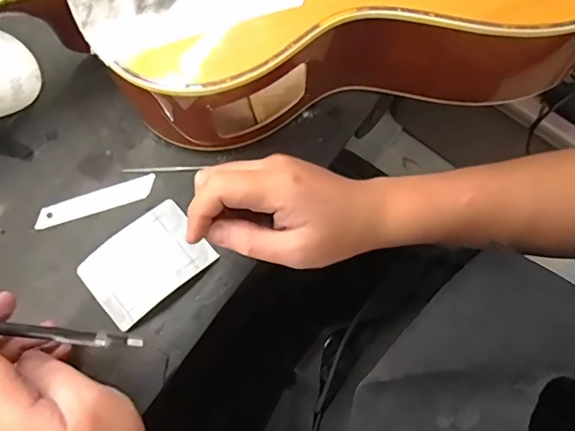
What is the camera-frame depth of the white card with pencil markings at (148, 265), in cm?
40.5
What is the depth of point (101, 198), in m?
0.42
